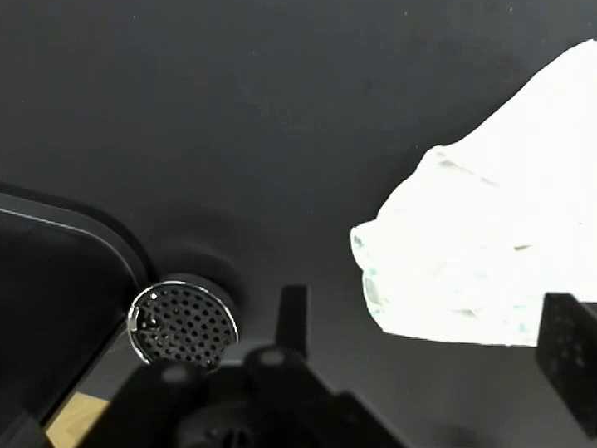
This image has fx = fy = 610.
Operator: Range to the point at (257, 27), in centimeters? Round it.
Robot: roughly 41 centimeters
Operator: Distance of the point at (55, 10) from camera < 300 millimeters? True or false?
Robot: false
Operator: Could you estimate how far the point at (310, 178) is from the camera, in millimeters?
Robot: roughly 450 millimeters
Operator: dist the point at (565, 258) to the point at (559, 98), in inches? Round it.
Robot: roughly 4 inches
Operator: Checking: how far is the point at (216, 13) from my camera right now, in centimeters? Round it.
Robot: roughly 42 centimeters
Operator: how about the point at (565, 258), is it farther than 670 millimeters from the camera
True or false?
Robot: false
